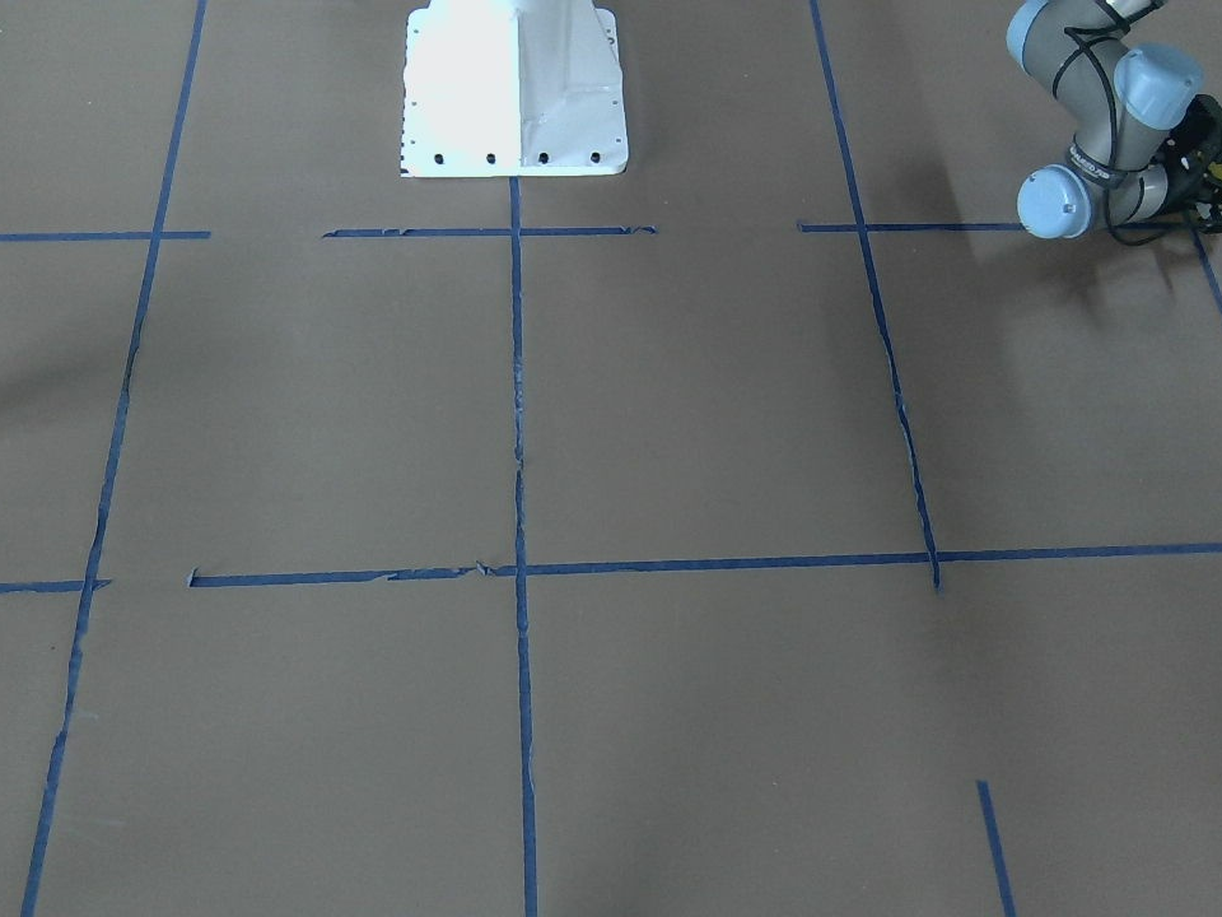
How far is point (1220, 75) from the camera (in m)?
1.15
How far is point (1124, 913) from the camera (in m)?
0.74
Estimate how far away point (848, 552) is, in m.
0.85
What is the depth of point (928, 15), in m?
1.18
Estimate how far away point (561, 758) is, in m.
0.77
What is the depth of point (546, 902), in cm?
72.3
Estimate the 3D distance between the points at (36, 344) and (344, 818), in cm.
58.4
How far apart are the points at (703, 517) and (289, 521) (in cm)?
39.9
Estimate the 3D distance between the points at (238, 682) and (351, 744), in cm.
11.8
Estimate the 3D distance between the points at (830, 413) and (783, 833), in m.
0.41
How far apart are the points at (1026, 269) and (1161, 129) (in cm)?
19.8
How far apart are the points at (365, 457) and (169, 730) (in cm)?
29.8
